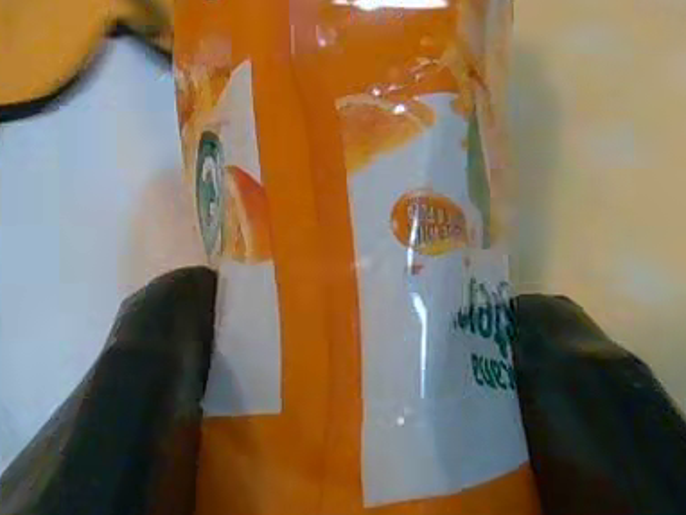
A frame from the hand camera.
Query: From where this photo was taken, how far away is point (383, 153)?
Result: 8.4 cm.
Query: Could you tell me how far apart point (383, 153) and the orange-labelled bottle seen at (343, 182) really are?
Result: 0.6 cm.
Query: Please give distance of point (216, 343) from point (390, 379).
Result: 2.2 cm.
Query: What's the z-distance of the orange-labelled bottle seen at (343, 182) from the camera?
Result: 8.3 cm.
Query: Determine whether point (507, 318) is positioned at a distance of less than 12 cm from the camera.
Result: Yes.
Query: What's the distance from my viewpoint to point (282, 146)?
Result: 8.8 cm.
